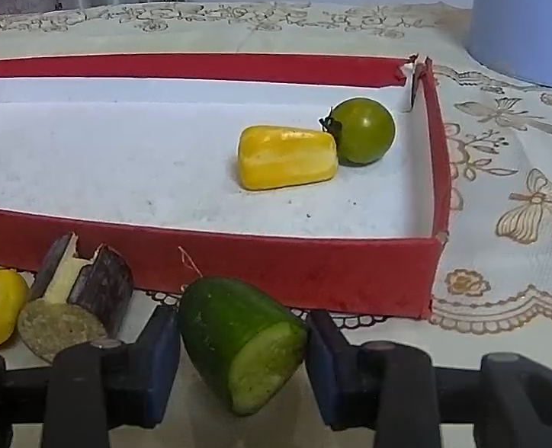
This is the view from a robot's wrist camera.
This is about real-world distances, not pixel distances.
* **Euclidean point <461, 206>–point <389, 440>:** 21.3 centimetres
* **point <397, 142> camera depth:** 31.2 centimetres
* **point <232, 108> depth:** 35.8 centimetres
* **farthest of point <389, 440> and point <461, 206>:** Point <461, 206>
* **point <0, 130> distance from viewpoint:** 34.5 centimetres
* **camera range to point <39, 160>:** 30.5 centimetres
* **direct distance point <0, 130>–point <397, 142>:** 25.5 centimetres
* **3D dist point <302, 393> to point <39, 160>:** 21.5 centimetres
